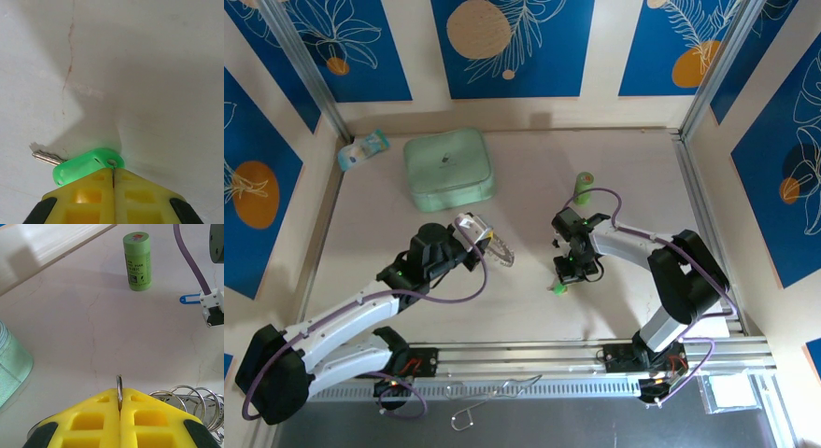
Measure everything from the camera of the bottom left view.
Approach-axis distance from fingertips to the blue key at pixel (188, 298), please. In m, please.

approx. 0.304 metres

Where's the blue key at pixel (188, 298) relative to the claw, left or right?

right

